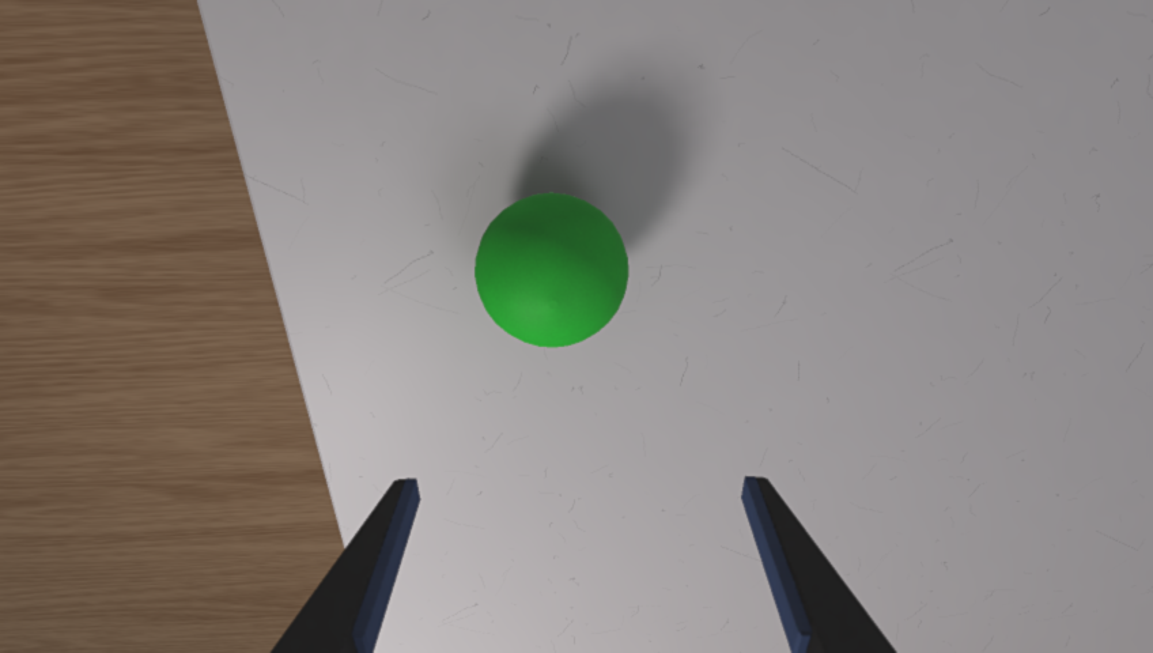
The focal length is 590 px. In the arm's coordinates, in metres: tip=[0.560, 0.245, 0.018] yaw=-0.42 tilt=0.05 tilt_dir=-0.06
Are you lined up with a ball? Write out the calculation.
Ball: pixel (551, 270)
Going straight down, the gripper lands at: (567, 317)
Error right in the image ~ -0.005 m
Error up in the image ~ 0.016 m
Image right, in the arm's axes = (cos(yaw), sin(yaw)) = (cos(-0.42), sin(-0.42)) = (0.913, -0.408)
Image up, in the arm's axes = (-sin(yaw), cos(yaw)) = (0.408, 0.913)
Move = error right * image right + error up * image up = -0.005 * (0.913, -0.408) + 0.016 * (0.408, 0.913) = (0.002, 0.017) m
Target = tip + move = (0.560, 0.245) + (0.002, 0.017) = (0.562, 0.262) m
Distance to move = sqrt(0.002**2 + 0.017**2) = 0.017 m
Lined up (within 0.02 m)? 0.017 < 0.02, so yes
